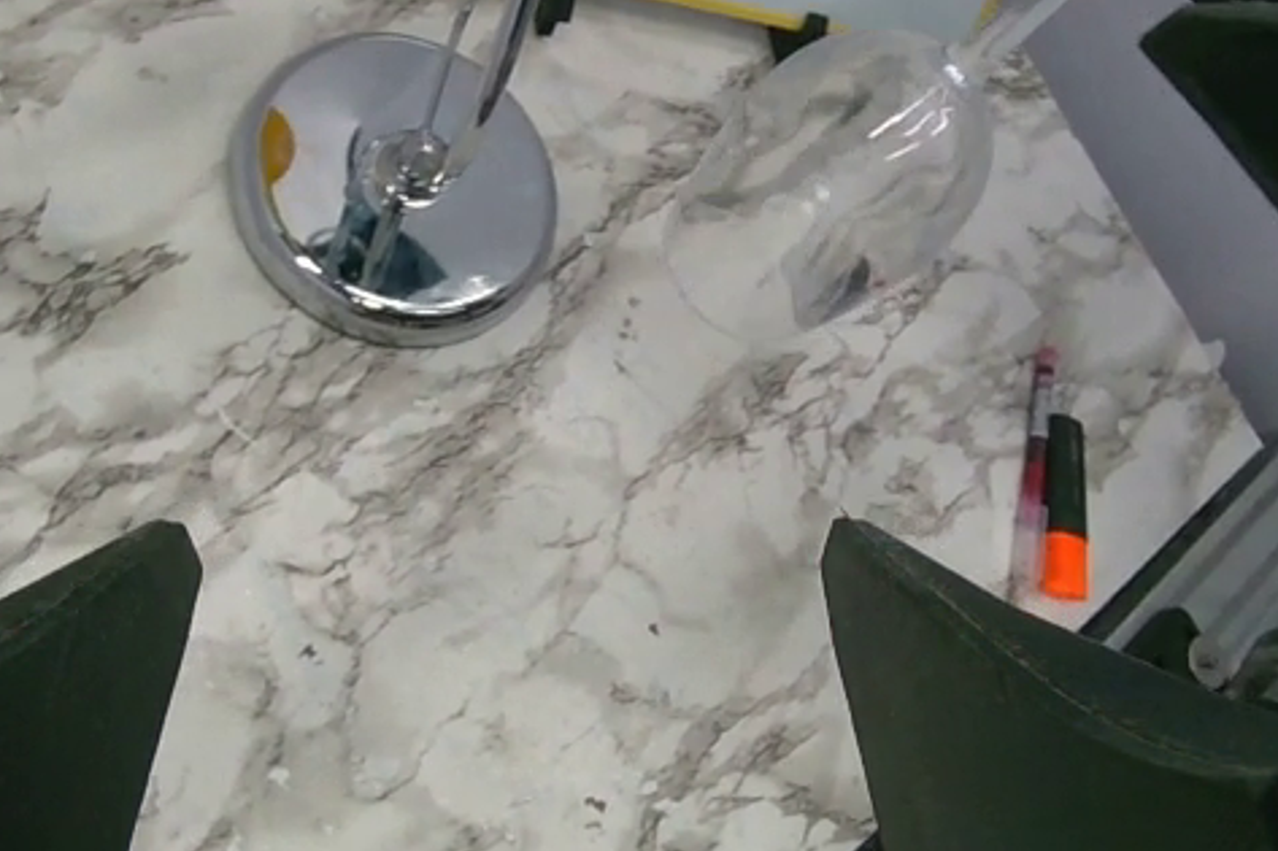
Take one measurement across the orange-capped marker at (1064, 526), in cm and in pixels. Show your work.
Actual size ≈ 10.3 cm
Edges: (1064, 417), (1064, 598)
Size in the image = 598 - 417 = 181 px
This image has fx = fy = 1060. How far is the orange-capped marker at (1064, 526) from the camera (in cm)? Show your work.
Depth = focal length × actual size / size in the image = 1060 × 10.3 / 181 = 60.3 cm
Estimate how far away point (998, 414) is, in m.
0.597
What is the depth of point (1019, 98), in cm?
67.9
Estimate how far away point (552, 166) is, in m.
0.521
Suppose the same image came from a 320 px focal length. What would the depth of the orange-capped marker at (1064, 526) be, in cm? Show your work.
Depth = focal length × actual size / size in the image = 320 × 10.3 / 181 = 18.2 cm
